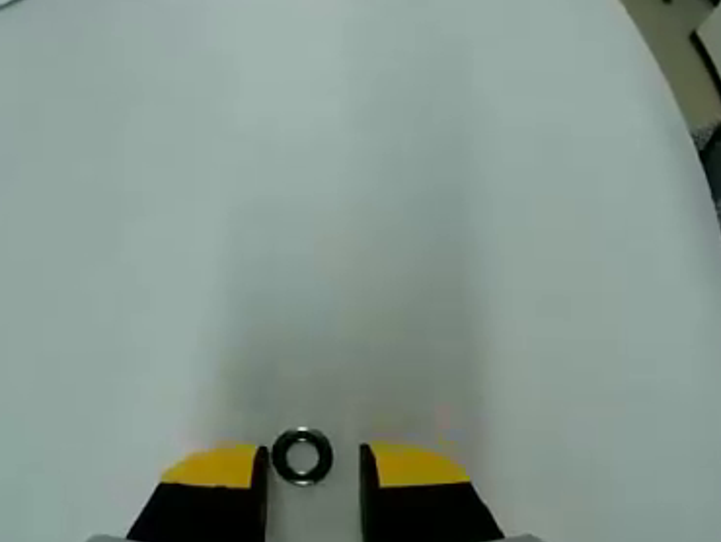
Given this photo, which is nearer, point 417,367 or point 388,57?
point 417,367

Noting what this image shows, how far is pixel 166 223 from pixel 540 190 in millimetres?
148

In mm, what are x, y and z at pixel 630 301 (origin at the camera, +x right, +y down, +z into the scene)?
(117, 13, 149)

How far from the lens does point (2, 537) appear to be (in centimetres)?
9.8

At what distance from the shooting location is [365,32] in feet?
0.55

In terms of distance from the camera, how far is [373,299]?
0.458 ft

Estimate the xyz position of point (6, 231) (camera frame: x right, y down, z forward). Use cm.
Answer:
(-15.4, -1.7, 13.1)

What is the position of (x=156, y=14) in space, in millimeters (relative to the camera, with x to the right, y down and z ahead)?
(-101, -134, 163)

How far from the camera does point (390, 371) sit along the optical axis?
0.14m

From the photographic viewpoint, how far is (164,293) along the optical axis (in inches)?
5.24

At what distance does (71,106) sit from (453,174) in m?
0.17

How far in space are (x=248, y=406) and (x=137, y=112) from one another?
13.0 cm

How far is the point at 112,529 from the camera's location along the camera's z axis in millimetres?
110

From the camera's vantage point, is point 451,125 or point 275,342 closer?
point 275,342

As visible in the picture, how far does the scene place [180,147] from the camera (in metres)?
0.15

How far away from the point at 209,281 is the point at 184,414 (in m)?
0.05

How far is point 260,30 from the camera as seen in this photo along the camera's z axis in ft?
0.54

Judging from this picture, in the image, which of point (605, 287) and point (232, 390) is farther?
point (605, 287)

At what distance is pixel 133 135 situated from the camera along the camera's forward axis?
0.15 meters

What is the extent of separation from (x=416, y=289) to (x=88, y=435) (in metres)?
0.13

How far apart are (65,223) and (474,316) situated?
0.535 feet
